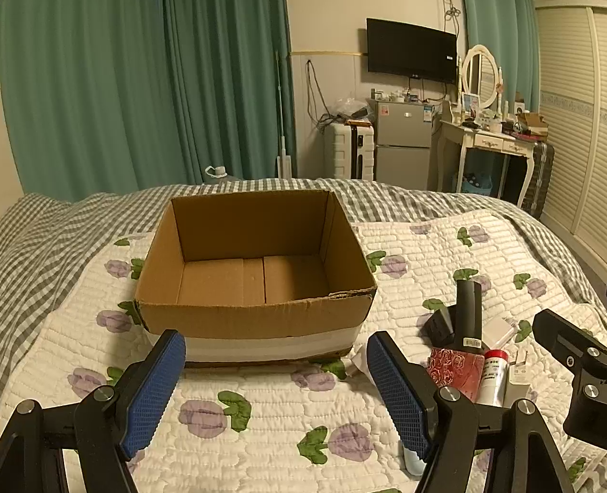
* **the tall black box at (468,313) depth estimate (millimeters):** 310
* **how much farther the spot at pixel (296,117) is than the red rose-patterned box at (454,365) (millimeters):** 1799
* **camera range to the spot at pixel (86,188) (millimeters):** 1065
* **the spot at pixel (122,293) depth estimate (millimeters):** 341
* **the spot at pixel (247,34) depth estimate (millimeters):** 1770
